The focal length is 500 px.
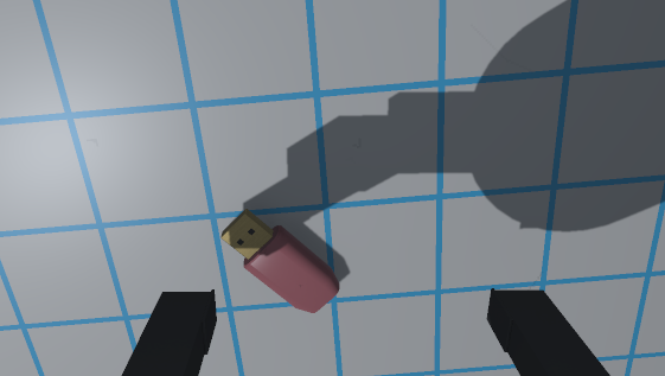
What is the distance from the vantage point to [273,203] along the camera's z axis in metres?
0.16

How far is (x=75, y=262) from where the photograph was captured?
0.554ft

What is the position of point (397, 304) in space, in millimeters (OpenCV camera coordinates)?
(23, 42, 183)

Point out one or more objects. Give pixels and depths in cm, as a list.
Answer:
- USB stick [282, 262]: 16.1 cm

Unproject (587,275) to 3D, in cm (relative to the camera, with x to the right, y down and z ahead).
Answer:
(9.1, 3.1, 18.3)

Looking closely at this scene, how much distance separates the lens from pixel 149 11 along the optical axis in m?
0.14

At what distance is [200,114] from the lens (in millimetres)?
151

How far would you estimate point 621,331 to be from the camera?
19.4 centimetres

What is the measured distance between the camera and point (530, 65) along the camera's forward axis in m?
0.15

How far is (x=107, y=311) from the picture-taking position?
6.99 inches

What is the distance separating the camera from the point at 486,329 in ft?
0.62
